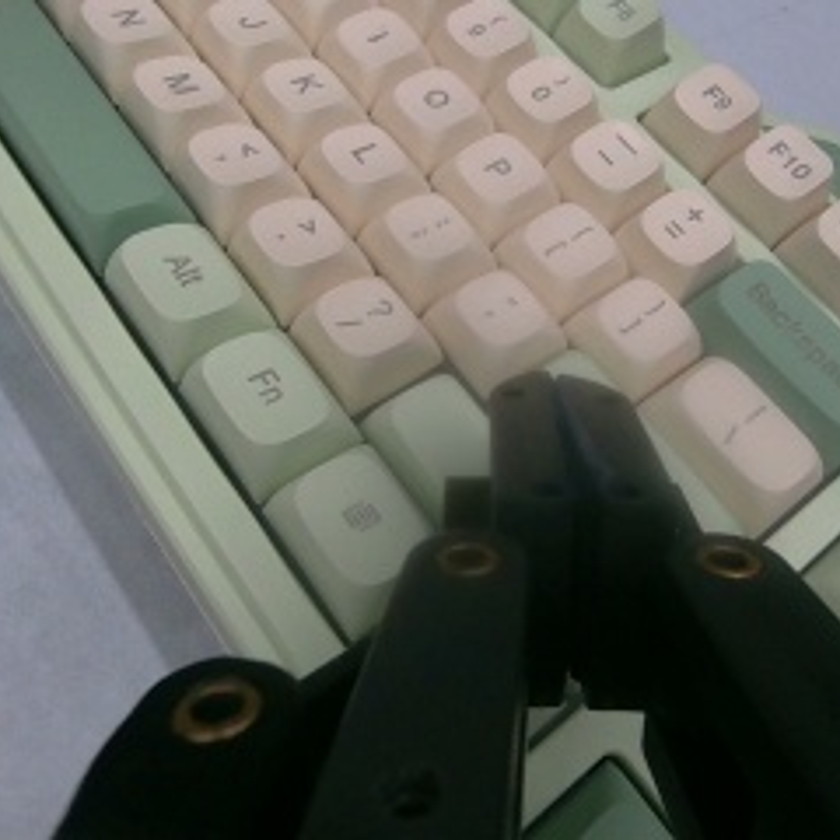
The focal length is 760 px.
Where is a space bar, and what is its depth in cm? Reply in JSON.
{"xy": [75, 145], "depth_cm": 12.1}
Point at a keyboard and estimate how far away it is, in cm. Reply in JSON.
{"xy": [327, 208], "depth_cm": 12.9}
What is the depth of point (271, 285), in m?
0.116
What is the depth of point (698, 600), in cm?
6.6
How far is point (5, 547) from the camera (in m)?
0.116
